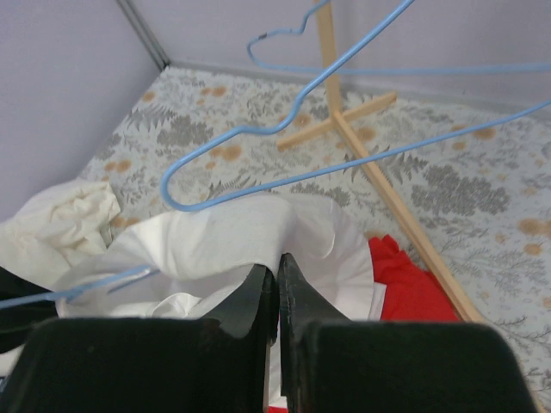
**What's the depth of the surface at (51, 308) in this frame? Roughly is fine.**
11 in.

**Please give distance of the surface at (484, 236) from the surface at (463, 253). Roughly is fine.**
2 in.

**How much distance separates the camera from the surface at (463, 253)? Roughly is fine.**
21 in.

**Compared with the surface at (455, 188), is the surface at (277, 34) farther from the camera? Return a boolean.**
True

**Estimate the distance between the camera and the surface at (115, 218). Roughly is fine.**
29 in.

